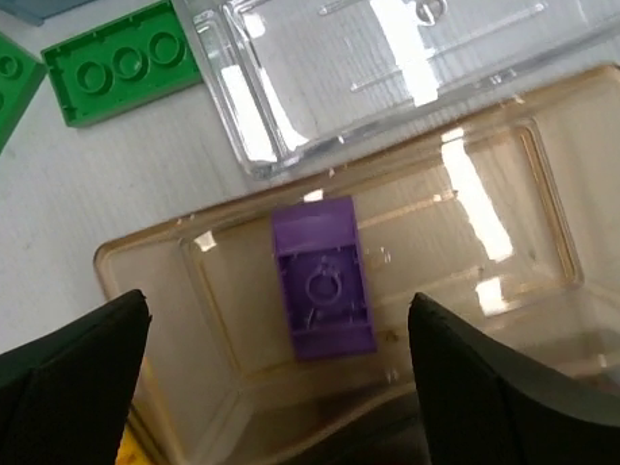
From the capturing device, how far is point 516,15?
203 millimetres

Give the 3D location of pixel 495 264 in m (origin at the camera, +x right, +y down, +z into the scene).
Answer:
(0.073, 0.013, 0.211)

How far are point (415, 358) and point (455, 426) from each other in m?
0.036

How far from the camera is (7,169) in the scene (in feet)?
0.742

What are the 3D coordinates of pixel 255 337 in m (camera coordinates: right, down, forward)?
(-0.023, 0.044, 0.223)

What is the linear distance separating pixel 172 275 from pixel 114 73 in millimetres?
85

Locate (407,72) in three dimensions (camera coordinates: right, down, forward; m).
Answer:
(0.038, -0.062, 0.208)

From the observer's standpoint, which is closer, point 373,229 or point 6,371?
point 6,371

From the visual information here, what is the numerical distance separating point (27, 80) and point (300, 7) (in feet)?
0.376

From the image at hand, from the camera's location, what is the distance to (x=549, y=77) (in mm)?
204

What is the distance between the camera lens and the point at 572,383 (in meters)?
0.086

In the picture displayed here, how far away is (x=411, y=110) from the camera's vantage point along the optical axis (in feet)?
0.687

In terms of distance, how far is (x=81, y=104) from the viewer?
21.4 centimetres

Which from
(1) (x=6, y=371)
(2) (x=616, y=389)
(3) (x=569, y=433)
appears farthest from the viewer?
(2) (x=616, y=389)

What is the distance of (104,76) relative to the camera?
8.17 inches

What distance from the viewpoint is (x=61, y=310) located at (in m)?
0.230

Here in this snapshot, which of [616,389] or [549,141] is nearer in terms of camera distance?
[616,389]

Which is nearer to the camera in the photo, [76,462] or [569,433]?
[569,433]

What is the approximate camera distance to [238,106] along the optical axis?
8.46 inches

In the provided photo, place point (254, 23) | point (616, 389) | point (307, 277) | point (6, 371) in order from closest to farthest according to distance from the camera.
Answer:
point (6, 371), point (616, 389), point (307, 277), point (254, 23)

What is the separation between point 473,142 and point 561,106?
35 millimetres

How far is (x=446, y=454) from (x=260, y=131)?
0.476ft

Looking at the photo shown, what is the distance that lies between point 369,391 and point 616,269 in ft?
0.355
